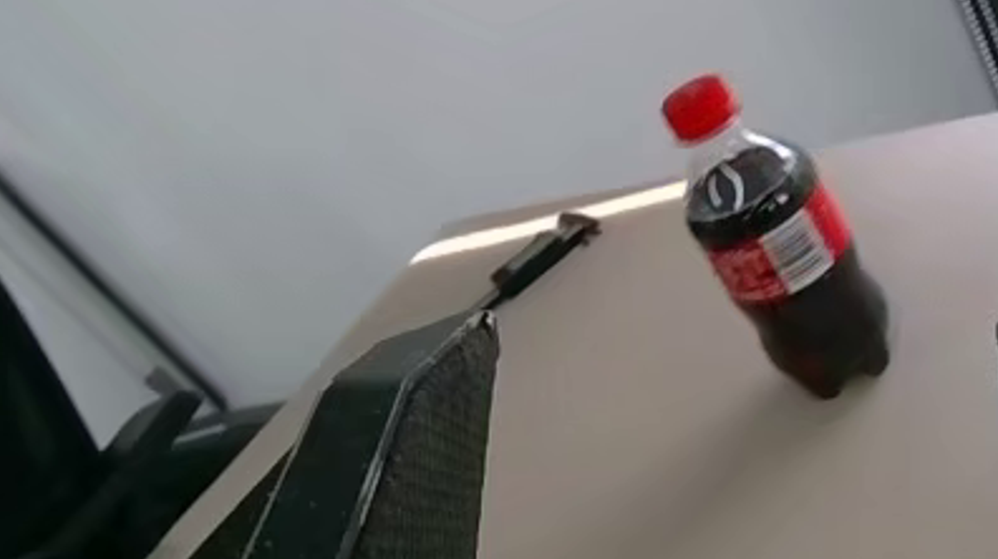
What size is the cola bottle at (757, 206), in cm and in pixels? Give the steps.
True span ≈ 14.5 cm
Edge pixels: (688, 82), (853, 376)
Span in the image = √((853 - 688)² + (376 - 82)²) = 337 px
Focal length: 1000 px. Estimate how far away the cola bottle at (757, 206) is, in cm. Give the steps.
Distance from the camera = focal length · true span / span in the image = 1000 · 14.5 / 337 = 43.0 cm
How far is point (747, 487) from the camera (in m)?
0.432
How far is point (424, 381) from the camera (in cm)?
7.8
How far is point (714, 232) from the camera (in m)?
0.404
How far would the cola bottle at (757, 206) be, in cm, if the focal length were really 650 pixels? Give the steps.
Distance from the camera = focal length · true span / span in the image = 650 · 14.5 / 337 = 28.0 cm
